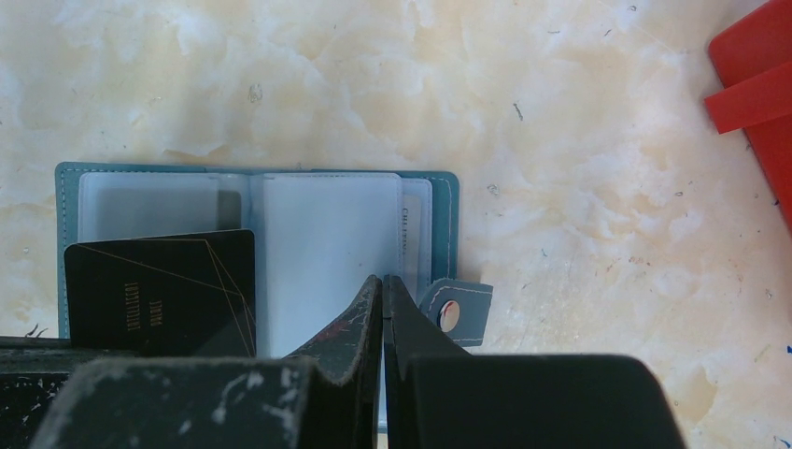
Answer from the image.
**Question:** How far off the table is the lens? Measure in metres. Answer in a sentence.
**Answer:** The camera is at 0.159m.

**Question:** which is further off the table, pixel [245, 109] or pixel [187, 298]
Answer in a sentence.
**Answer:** It's pixel [187, 298].

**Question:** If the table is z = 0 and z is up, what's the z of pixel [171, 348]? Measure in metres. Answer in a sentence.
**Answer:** Its height is 0.038m.

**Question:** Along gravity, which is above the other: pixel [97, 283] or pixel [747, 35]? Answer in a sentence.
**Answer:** It's pixel [97, 283].

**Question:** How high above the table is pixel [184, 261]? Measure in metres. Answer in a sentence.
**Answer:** It's 0.037m up.

